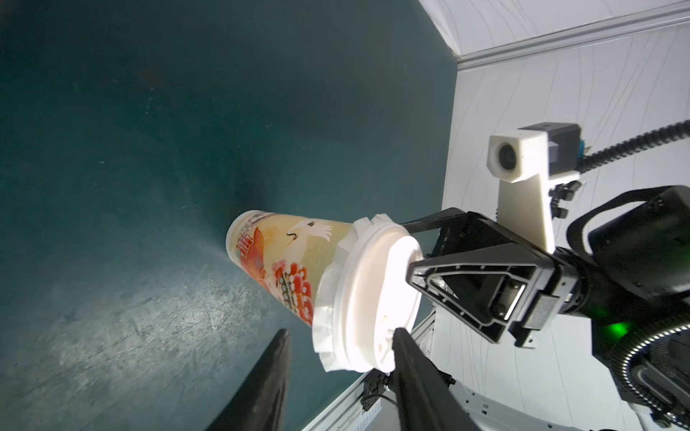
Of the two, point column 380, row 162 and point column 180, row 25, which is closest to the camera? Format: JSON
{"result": "point column 180, row 25"}
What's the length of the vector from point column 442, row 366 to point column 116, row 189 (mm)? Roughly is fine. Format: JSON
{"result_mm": 920}
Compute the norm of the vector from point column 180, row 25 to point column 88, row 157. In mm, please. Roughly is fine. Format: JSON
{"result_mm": 117}
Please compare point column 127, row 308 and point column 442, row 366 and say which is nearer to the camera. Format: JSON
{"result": "point column 127, row 308"}
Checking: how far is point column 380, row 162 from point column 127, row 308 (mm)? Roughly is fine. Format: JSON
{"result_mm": 373}
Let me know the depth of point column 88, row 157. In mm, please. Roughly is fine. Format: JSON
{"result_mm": 166}
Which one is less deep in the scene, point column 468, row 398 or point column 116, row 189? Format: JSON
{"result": "point column 116, row 189"}
